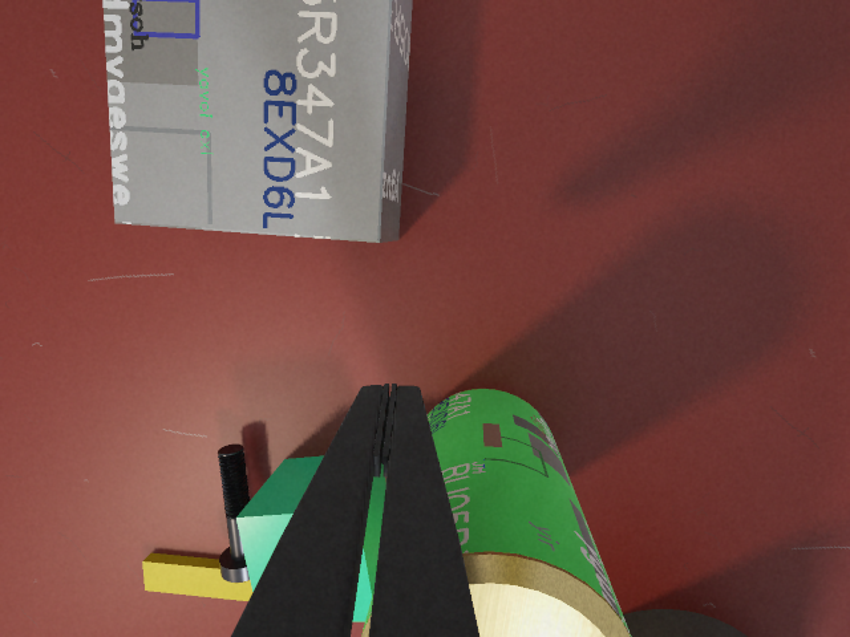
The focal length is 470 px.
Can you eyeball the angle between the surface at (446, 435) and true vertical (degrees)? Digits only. 0
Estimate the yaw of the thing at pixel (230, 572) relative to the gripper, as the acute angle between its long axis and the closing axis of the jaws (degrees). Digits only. 87
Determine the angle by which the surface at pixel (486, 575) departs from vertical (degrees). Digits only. 45
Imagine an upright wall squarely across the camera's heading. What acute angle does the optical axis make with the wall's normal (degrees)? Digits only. 78
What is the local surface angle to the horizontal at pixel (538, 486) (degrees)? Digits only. 90
